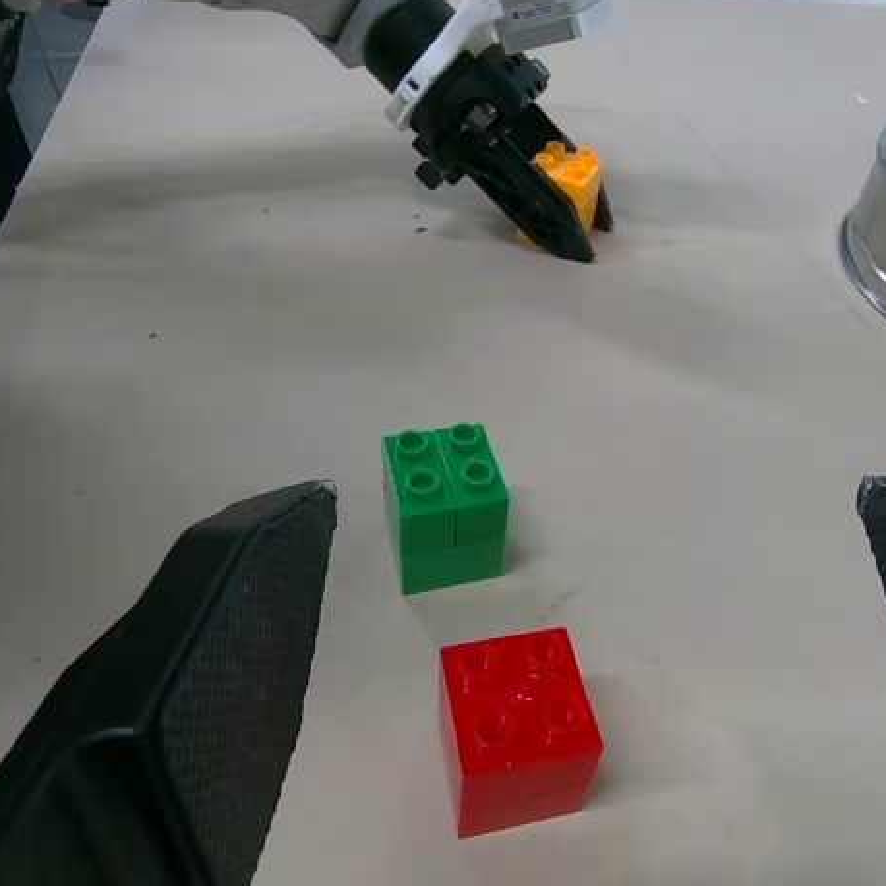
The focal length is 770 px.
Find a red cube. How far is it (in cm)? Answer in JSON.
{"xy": [521, 736], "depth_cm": 16.2}
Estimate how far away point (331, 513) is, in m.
0.100
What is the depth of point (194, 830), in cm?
6.1
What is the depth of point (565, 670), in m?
0.172
